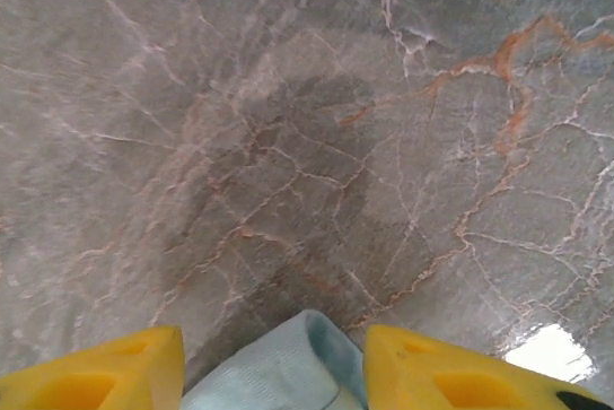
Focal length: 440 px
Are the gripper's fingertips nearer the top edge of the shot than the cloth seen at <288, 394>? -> yes
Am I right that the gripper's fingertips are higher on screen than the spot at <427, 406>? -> yes
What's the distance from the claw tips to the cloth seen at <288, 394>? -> approximately 15 mm
